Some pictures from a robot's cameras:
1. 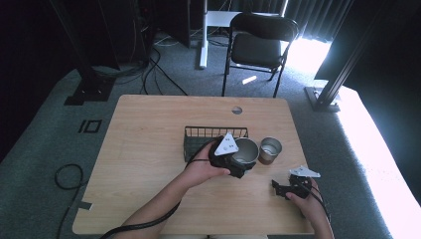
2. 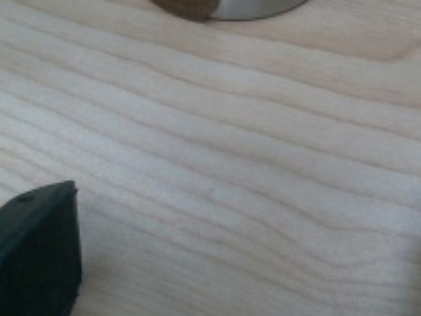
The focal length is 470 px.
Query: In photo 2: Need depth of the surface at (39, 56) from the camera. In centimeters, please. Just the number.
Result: 13.7
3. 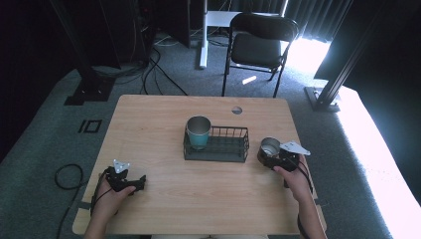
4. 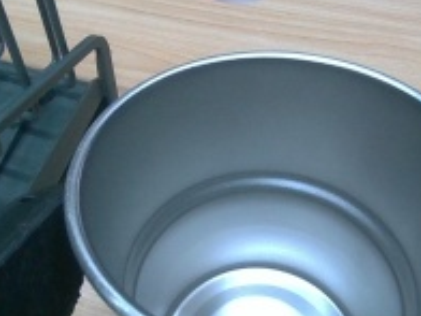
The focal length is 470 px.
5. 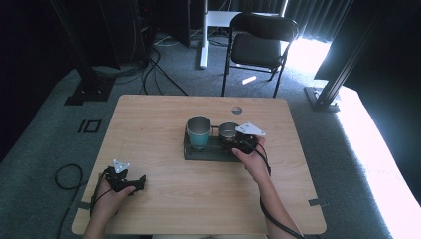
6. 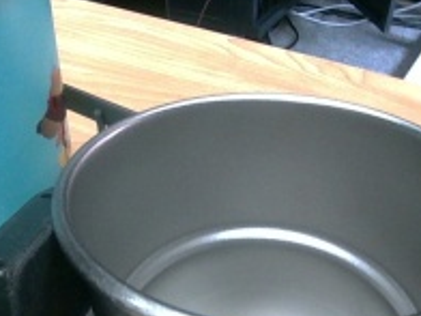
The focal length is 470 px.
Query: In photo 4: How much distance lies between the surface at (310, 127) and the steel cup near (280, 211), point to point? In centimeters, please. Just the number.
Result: 2.7
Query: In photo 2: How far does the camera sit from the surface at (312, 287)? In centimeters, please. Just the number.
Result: 10.0
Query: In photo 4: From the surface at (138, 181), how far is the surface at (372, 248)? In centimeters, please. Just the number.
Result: 6.0
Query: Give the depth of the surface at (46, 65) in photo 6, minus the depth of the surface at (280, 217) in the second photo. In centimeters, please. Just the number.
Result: 2.0
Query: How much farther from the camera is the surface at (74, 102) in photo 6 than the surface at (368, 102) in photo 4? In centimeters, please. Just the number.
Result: 7.0
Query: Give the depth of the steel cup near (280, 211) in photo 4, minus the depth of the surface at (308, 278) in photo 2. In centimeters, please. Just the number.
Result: 2.7
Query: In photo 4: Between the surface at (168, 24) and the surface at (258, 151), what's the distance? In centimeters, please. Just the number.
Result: 20.0
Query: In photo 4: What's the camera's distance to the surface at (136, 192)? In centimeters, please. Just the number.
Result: 10.4
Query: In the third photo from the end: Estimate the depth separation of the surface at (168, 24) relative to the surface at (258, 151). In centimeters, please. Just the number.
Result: 17.9
